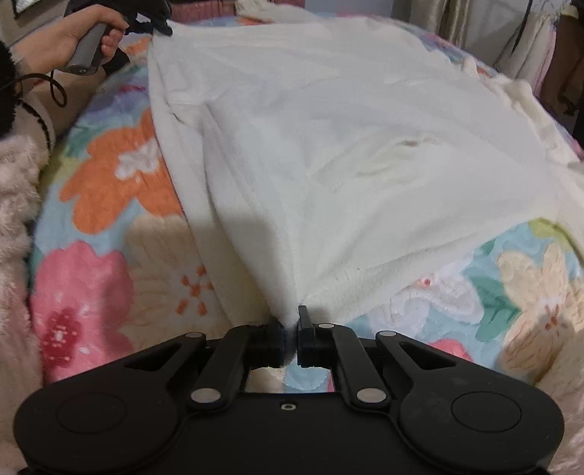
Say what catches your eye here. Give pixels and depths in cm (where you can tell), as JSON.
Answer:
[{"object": "floral quilt", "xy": [115, 186], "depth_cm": 21.4}, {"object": "white fleece garment", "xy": [330, 148]}]

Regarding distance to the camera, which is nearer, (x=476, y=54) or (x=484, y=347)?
(x=484, y=347)

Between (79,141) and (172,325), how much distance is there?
26.3 cm

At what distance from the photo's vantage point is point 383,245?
0.532 ft

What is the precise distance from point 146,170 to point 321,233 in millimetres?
167

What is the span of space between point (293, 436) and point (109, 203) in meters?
0.234

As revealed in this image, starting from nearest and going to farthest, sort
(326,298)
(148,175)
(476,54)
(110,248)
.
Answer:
1. (326,298)
2. (110,248)
3. (148,175)
4. (476,54)

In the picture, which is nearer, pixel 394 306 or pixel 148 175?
pixel 394 306

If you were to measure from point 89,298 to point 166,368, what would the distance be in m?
0.150

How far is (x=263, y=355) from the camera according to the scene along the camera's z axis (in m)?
0.091

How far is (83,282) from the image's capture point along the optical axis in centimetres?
16.9

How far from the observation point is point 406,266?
158mm

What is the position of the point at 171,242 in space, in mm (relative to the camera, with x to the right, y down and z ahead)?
(-85, 3, 188)

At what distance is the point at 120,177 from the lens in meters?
0.219

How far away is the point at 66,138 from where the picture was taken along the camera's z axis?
256 mm

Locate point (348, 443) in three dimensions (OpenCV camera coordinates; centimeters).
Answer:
(1.1, 3.8, 4.2)

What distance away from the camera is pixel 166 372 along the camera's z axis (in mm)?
62

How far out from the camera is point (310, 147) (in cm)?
19.8
